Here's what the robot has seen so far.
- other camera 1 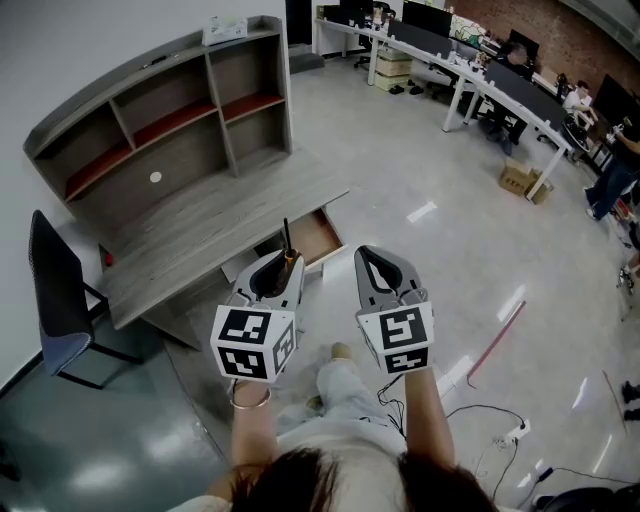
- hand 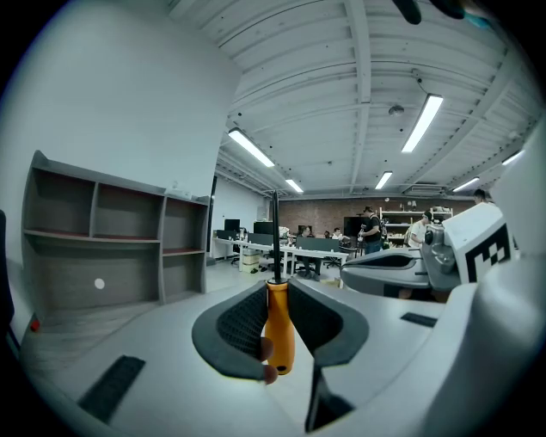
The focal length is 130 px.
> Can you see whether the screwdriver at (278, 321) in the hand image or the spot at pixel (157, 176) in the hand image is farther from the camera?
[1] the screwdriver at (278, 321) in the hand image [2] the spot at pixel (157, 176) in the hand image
2
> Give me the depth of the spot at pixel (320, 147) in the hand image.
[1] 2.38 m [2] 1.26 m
1
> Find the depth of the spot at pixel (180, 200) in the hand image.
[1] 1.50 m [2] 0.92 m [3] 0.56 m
3
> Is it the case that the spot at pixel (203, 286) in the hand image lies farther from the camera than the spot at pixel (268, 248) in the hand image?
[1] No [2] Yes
1
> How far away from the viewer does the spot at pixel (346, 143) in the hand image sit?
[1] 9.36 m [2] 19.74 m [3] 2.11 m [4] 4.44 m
3
